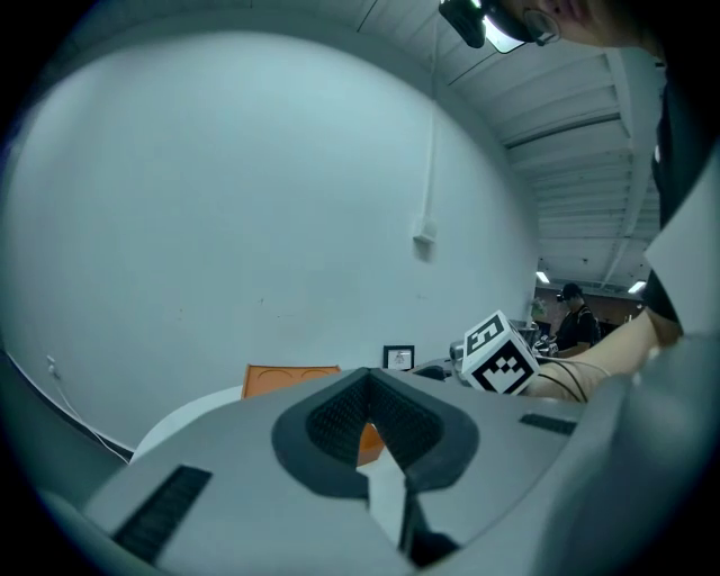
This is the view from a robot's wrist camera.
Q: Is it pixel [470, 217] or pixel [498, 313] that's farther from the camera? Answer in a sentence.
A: Of the pair pixel [470, 217] and pixel [498, 313], the one farther out is pixel [470, 217].
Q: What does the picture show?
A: A fisheye view over a gripper with dark jaws shows an orange object on a white surface by a plain wall, a cube with black-and-white markers near someone's arm, and another person in the background.
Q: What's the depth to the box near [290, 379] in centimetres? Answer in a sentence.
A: Looking through the camera, the box near [290, 379] is about 35.8 centimeters away.
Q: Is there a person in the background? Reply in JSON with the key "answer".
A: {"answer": "yes"}
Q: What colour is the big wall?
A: Pale bluish white
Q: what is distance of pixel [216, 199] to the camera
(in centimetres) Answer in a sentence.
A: The camera's distance to pixel [216, 199] comes out to 36.5 centimeters.
